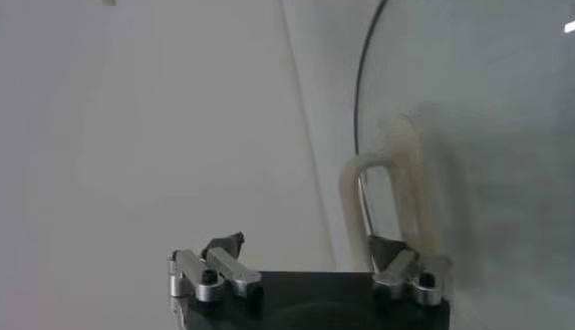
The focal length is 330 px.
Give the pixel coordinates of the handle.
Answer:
[354, 200]

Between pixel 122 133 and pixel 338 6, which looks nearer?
pixel 338 6

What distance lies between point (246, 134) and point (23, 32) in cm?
33.2

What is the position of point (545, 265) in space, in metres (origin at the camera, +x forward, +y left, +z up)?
(0.154, -0.124, -0.048)

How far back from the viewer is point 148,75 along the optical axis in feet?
1.602

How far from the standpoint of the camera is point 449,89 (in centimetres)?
19.0

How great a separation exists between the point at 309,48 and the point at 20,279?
0.500 m

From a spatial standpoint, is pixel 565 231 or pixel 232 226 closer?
pixel 565 231

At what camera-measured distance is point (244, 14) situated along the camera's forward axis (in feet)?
1.679

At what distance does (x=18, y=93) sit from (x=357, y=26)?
0.463 metres

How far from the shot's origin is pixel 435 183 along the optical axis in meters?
0.248

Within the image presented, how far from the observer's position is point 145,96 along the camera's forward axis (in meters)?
0.488

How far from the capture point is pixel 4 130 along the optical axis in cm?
45.3

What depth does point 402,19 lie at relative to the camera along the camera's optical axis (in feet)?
0.711

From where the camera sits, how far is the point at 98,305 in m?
0.480

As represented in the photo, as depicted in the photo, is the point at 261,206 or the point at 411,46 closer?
the point at 411,46

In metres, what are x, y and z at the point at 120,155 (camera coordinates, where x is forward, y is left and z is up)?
(0.482, 0.241, 0.013)

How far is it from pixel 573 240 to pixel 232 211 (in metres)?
0.433
